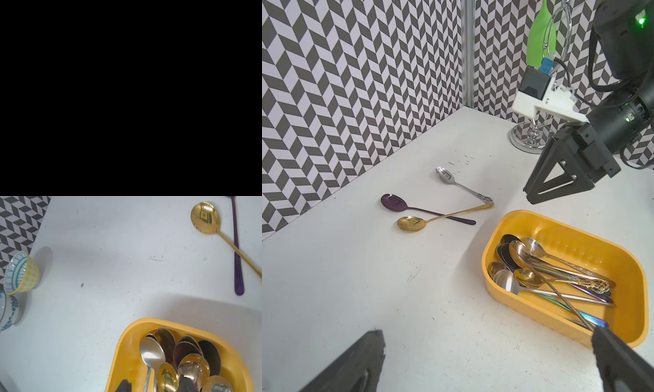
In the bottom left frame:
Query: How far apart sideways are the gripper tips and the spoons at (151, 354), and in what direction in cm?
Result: Right: 0.7 cm
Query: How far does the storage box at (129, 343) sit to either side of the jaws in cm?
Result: Left: 2.4 cm
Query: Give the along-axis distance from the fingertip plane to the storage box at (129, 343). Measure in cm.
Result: 11.0 cm
